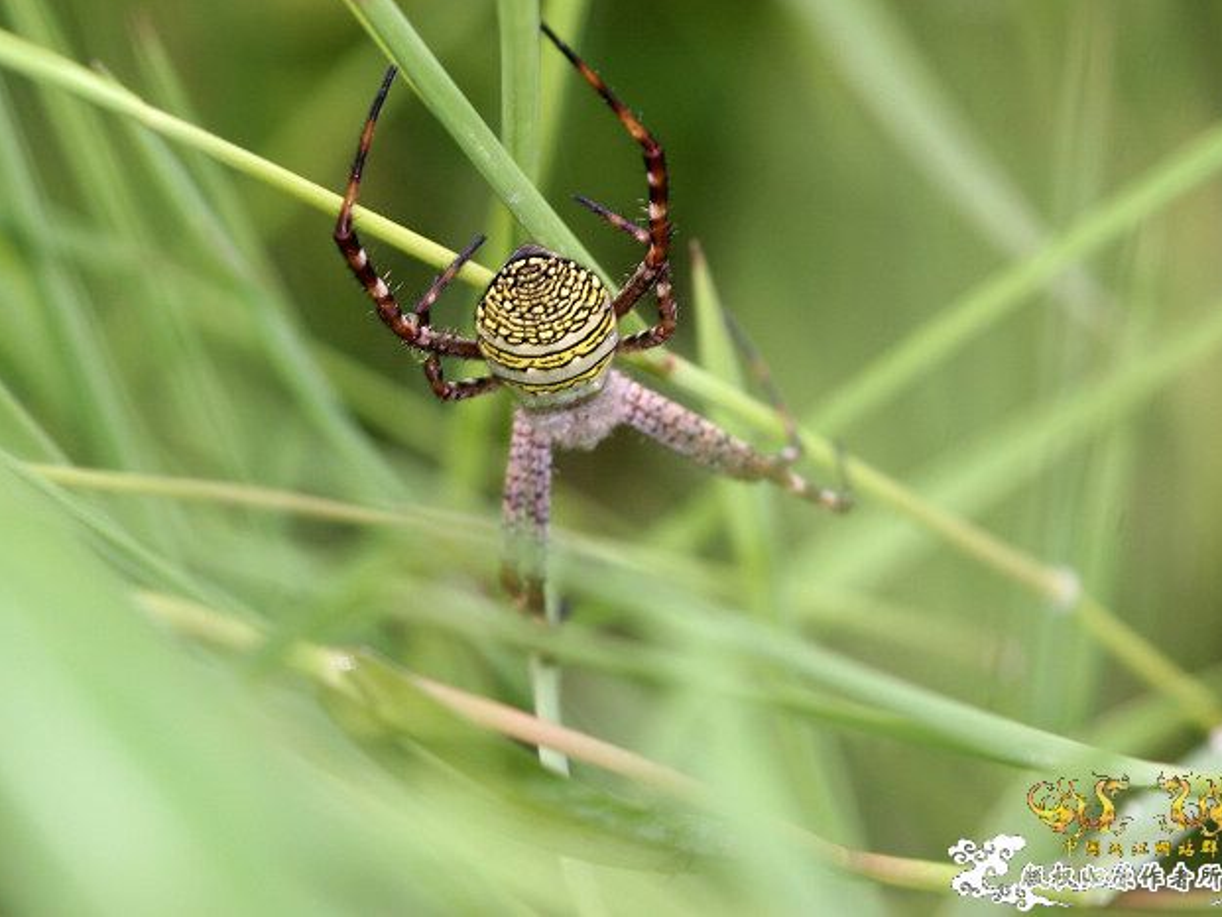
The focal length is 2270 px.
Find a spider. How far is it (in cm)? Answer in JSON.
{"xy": [565, 351], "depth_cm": 15.5}
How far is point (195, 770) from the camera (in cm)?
10.4
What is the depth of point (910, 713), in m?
0.14
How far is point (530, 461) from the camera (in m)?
0.18
